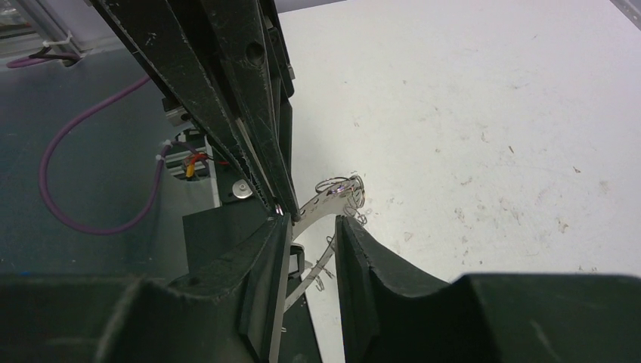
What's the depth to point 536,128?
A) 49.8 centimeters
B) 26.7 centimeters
A)
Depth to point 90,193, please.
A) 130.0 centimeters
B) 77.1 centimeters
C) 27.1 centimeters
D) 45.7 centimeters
D)
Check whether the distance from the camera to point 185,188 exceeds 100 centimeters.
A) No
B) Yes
A)
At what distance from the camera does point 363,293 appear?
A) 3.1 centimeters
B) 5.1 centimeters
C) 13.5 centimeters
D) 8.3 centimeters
D)
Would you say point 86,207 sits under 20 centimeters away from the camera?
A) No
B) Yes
A)
